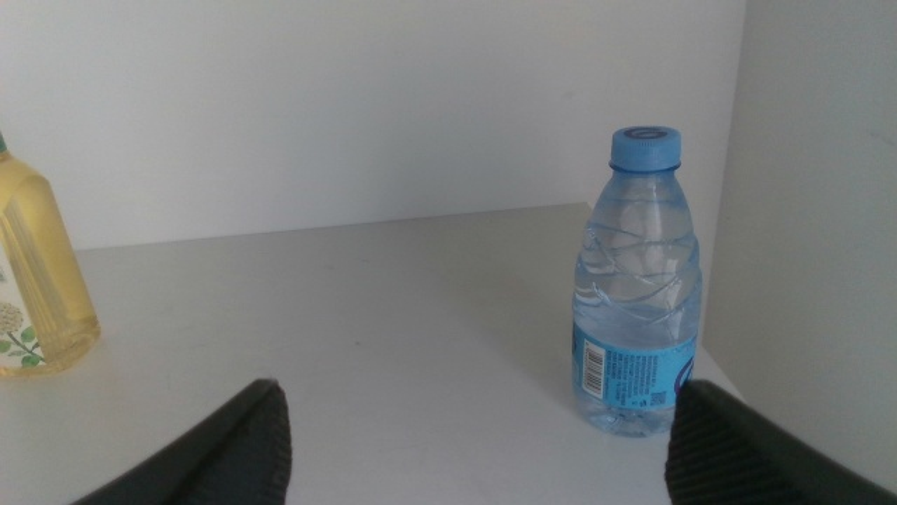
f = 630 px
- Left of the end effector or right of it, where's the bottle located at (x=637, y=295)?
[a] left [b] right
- b
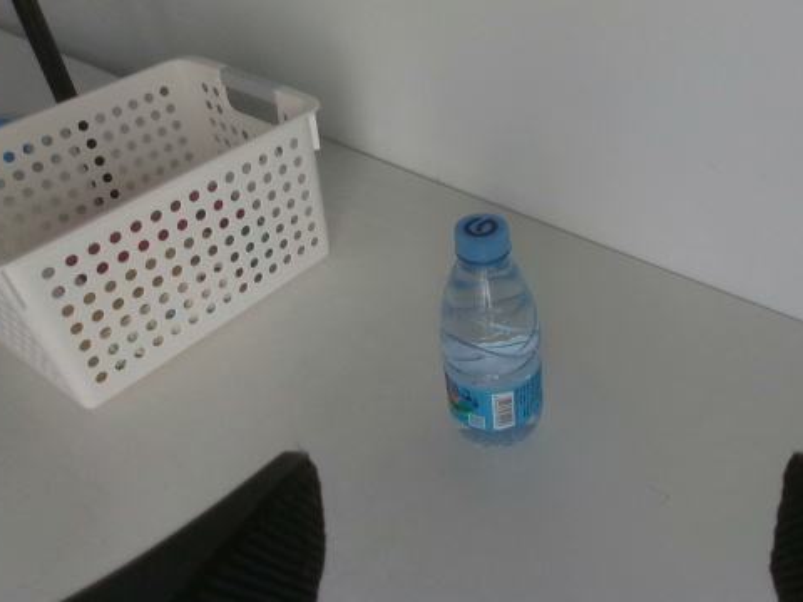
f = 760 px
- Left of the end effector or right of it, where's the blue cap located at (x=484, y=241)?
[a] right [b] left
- b
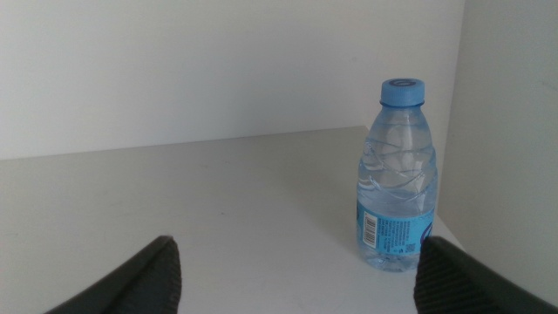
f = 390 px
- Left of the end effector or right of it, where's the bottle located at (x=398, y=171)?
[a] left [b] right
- b
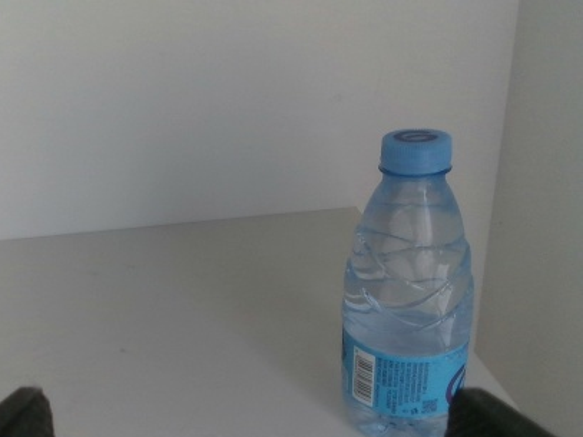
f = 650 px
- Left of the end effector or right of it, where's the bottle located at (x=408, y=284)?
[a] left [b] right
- b
